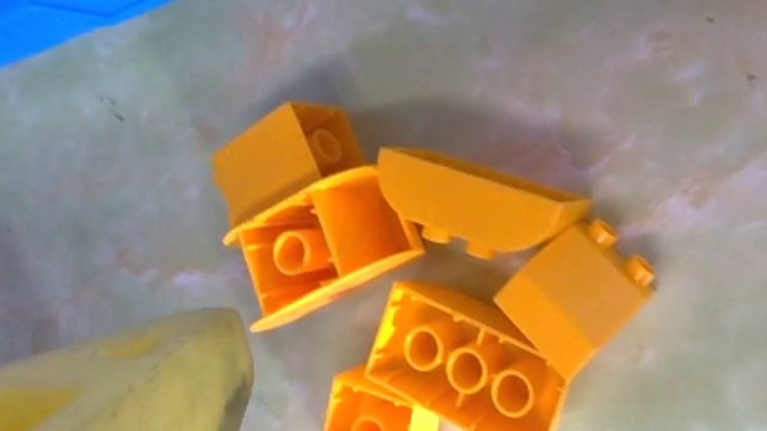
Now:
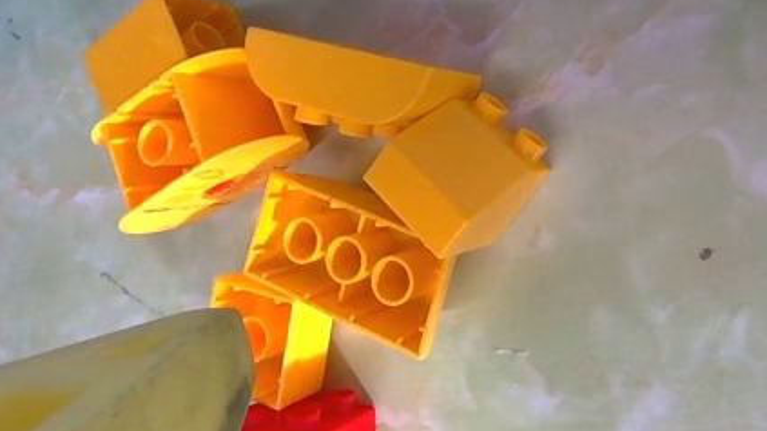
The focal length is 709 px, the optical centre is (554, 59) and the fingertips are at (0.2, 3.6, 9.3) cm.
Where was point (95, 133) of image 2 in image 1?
[228, 236]
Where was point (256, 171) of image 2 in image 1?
[376, 277]
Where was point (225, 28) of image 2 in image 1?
[339, 133]
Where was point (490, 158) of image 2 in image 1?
[611, 287]
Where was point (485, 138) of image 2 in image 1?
[602, 265]
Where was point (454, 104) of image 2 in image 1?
[572, 230]
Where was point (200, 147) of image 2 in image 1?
[338, 261]
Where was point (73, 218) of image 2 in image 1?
[172, 299]
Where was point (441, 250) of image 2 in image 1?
[569, 373]
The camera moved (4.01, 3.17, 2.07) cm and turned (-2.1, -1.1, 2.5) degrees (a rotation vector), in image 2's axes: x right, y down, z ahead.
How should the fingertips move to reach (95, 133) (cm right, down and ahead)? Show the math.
Match in image 1: (228, 236)
Lens distortion: small
Corrected for the turn = (228, 236) rotated by (2.1, 1.1, -2.5) degrees = (254, 221)
Disparity in x = 254 - 95 = 159 px
Pixels from centre = 254 - 554 = -300 px
Depth = (focal length · move right - pixels from centre · move ahead) / disparity = (709 · 4.01 - (-300) · 2.07) / 159 = (2843.09 - (-621)) / 159 = 3464.09 / 159 = 21.8 cm
Right of the camera ≈ -14.3 cm
Down from the camera ≈ 2.3 cm
Offset = (right, down, depth) - fingertips = (-14.3, 2.3, 21.8) - (0.2, 3.6, 9.3) = (-14.5, -1.3, 12.5) cm
Between the fingers? no
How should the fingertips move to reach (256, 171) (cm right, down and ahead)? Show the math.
Match in image 1: (376, 277)
Lens distortion: small
Corrected for the turn = (376, 277) rotated by (2.1, 1.1, -2.5) degrees = (401, 255)
Disparity in x = 401 - 256 = 145 px
Pixels from centre = 401 - 554 = -153 px
Depth = (focal length · move right - pixels from centre · move ahead) / disparity = (709 · 4.01 - (-153) · 2.07) / 145 = (2843.09 - (-316.71)) / 145 = 3159.8 / 145 = 21.8 cm
Right of the camera = (x - centre x) · depth / focal length = (256 - 554) · 21.8 / 709 = -9.2 cm
Down from the camera = (y - centre y) · depth / focal length = (171 - 59) · 21.8 / 709 = 3.4 cm
Offset = (right, down, depth) - fingertips = (-9.2, 3.4, 21.8) - (0.2, 3.6, 9.3) = (-9.4, -0.2, 12.5) cm
Between the fingers? no
